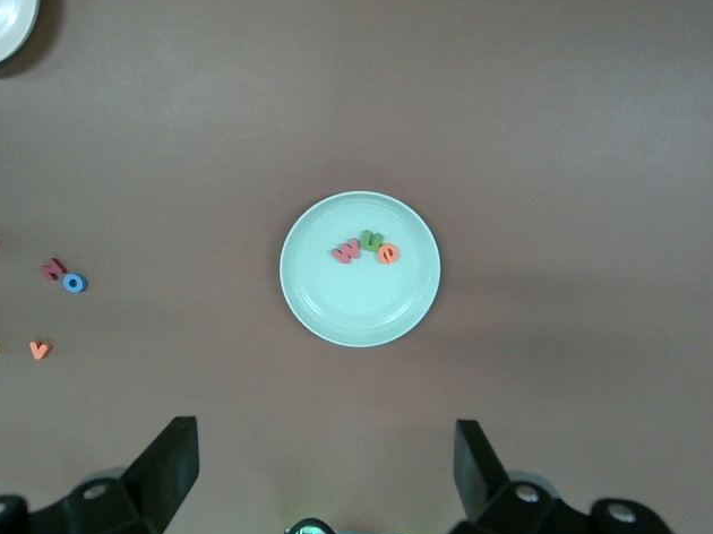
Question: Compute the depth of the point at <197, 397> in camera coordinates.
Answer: The depth is 61.7 cm.

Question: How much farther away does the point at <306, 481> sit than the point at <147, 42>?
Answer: The point at <306, 481> sits 13.9 cm further back.

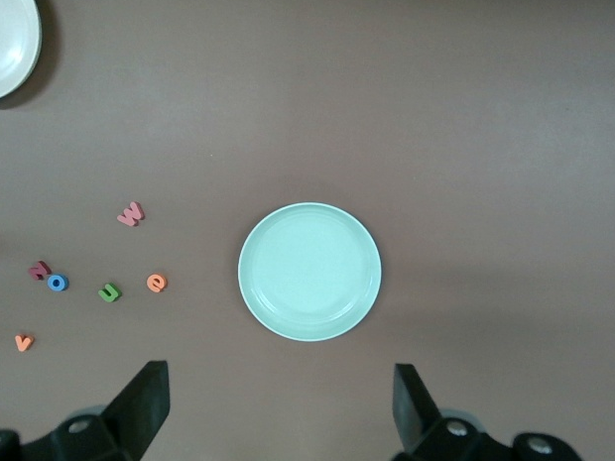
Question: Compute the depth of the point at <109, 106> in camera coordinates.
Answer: The depth is 53.1 cm.

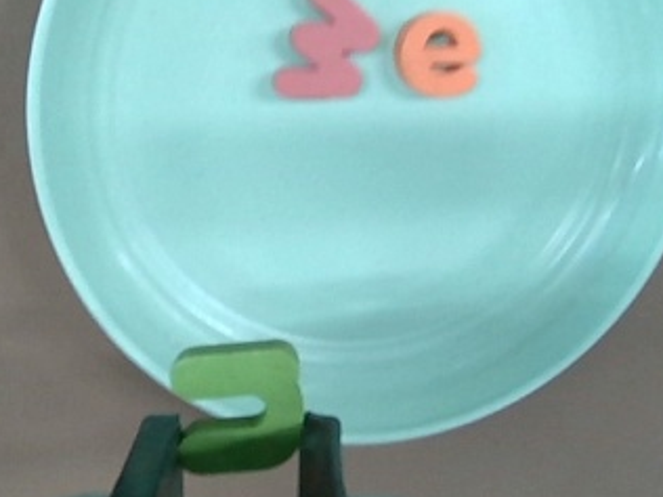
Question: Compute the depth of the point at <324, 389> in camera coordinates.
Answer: The depth is 26.2 cm.

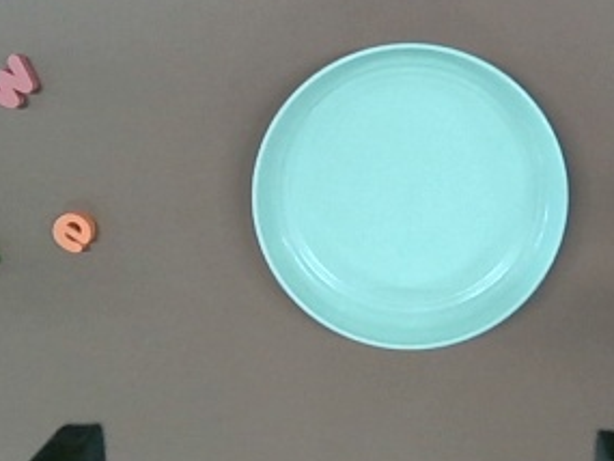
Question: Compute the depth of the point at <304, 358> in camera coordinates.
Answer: The depth is 59.1 cm.

